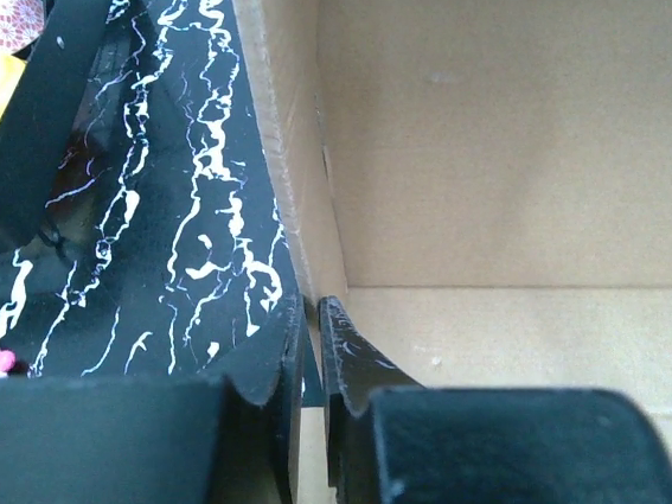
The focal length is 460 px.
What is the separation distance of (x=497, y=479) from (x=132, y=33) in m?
0.484

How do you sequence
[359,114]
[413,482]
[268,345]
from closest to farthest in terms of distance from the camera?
[413,482] → [268,345] → [359,114]

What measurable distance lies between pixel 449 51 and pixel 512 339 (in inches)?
4.70

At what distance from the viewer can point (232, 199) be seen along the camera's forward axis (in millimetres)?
277

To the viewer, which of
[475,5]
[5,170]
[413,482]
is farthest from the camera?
[5,170]

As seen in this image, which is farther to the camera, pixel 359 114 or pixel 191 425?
pixel 359 114

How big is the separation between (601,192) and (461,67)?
75 millimetres

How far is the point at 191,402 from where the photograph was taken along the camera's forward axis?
3.3 centimetres

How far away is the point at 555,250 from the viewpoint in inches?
7.66

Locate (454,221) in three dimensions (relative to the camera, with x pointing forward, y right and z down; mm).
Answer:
(189, 48, -12)

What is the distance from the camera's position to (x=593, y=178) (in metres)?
0.174

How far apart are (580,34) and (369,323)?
0.128 m

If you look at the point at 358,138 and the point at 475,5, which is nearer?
the point at 475,5

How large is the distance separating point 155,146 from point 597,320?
0.927ft

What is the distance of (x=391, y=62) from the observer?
0.500 feet

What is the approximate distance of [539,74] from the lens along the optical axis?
5.95 inches

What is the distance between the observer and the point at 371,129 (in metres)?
0.166

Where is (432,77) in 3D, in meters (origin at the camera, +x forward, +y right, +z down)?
(0.154, 0.032, -0.058)

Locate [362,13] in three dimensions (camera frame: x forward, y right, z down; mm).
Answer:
(144, 8, -75)

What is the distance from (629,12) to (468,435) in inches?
6.22

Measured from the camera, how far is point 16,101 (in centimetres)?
24.4

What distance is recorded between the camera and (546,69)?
150mm

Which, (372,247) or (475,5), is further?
(372,247)
